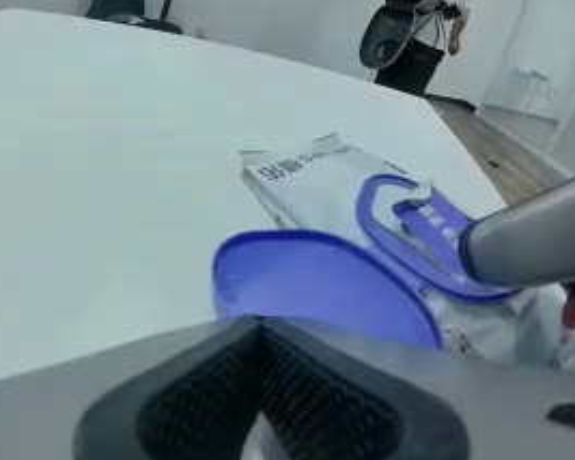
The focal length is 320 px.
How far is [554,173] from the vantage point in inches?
117.47

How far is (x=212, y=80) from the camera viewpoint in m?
0.35

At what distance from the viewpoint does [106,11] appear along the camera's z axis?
5.128ft

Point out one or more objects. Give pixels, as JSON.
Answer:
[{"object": "lid", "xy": [317, 276]}]

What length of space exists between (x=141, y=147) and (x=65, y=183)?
65 mm

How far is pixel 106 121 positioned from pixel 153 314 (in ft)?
0.59

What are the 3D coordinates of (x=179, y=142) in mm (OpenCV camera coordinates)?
(-82, -65, 232)

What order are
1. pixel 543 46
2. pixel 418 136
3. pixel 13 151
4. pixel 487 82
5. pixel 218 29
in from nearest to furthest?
pixel 13 151, pixel 418 136, pixel 218 29, pixel 543 46, pixel 487 82

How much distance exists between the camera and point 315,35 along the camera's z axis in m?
2.60

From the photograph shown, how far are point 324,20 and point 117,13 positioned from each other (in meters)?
1.77

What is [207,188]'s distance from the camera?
20.1 centimetres

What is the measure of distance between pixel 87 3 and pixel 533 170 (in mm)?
4171

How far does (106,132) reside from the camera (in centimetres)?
21.6

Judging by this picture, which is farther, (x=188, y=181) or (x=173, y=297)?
(x=188, y=181)

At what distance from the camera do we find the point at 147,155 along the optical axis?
208mm

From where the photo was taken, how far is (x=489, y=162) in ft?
8.57

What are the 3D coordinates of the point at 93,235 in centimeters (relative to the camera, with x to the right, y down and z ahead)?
(-9.6, 0.6, 14.7)

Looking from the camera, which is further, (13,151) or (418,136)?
(418,136)
